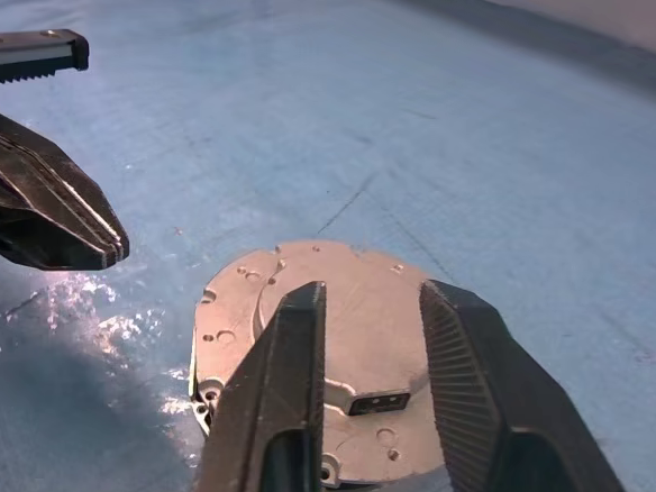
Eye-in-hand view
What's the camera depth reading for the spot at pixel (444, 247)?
Close to 23.9cm.

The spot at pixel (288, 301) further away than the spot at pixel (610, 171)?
Nope.

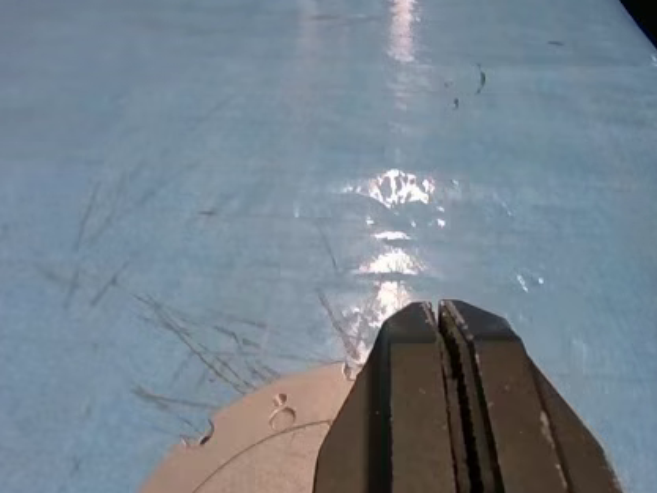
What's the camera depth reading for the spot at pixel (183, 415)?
Close to 17.8cm.

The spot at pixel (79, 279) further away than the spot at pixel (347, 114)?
Nope.

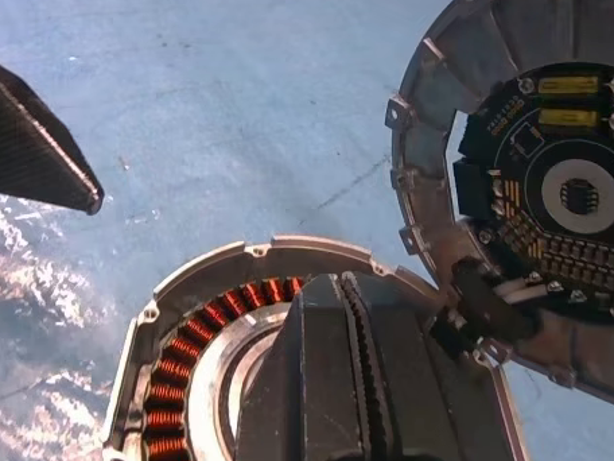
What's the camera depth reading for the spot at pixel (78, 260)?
Close to 16.3cm.

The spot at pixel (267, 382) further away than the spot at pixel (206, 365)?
Nope.

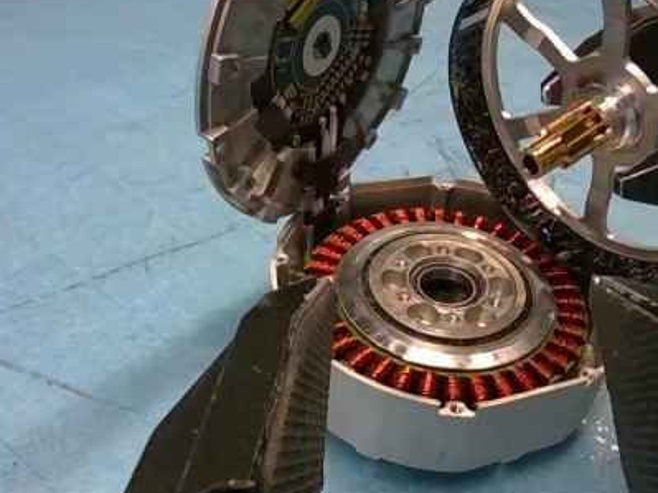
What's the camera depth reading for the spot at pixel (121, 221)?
Close to 23.8cm.

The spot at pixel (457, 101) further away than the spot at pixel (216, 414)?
Yep.

